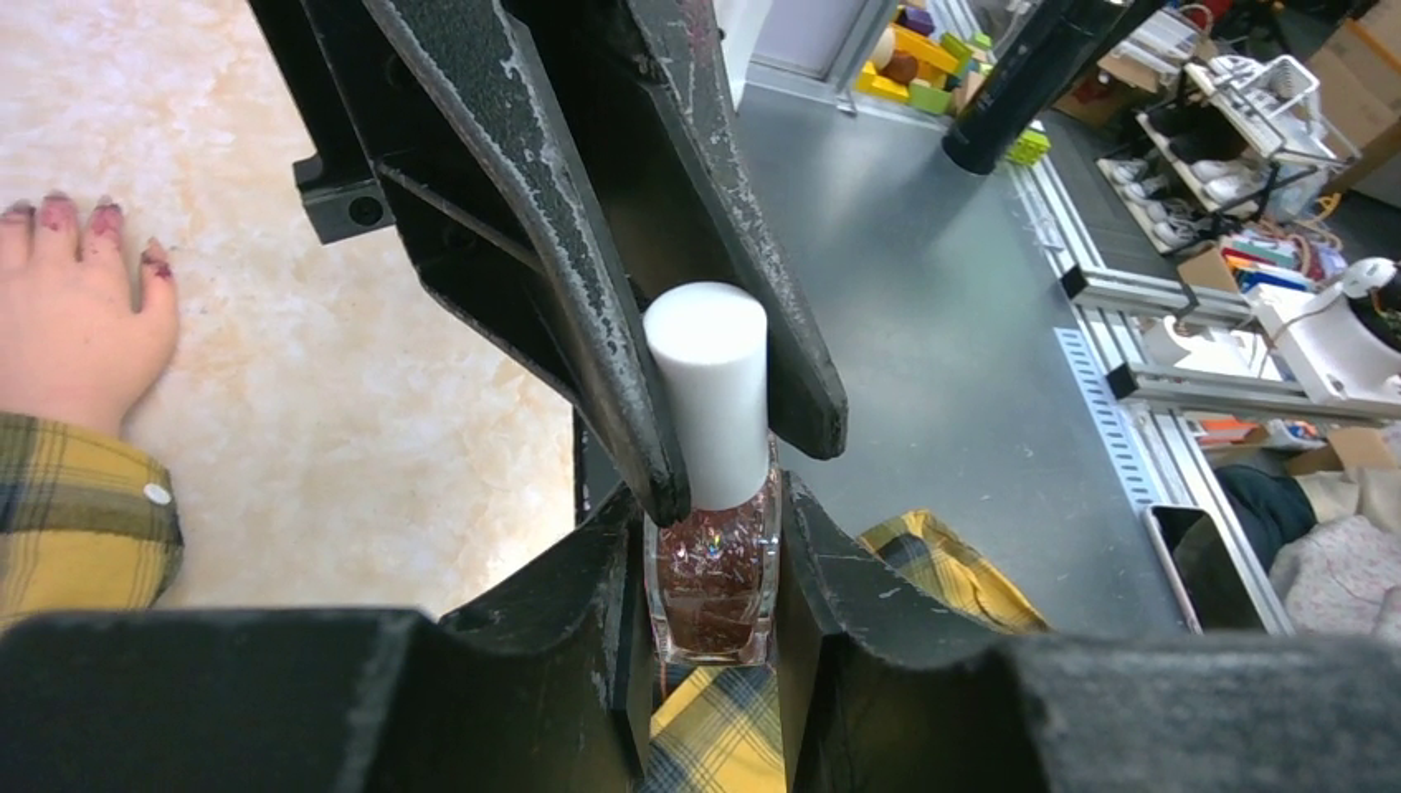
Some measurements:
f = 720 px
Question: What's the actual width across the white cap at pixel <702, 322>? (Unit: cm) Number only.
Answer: 1.2

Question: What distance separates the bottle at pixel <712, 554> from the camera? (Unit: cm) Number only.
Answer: 11.0

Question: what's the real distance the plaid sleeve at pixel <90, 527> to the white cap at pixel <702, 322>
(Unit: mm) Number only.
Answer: 345

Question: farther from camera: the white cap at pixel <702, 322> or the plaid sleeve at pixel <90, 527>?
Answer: plaid sleeve

